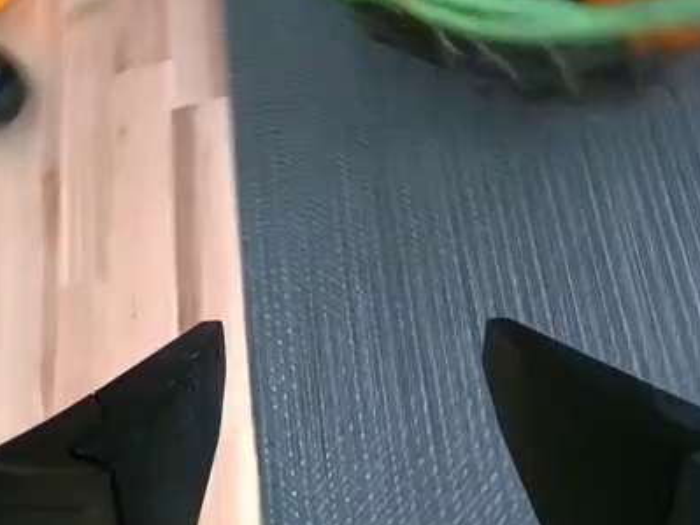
1. Pixel (618,285) from pixel (330,332), distance, in cm? Tell me briefly.
Approximately 16 cm.
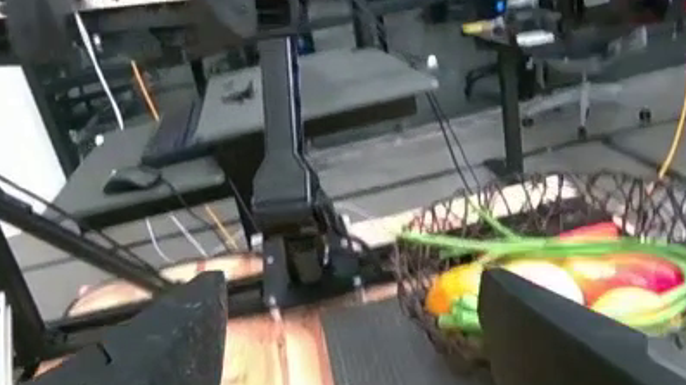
2. Pixel (142,190) from pixel (296,73), distance, in cm? Tell me briefly.
Approximately 47 cm.
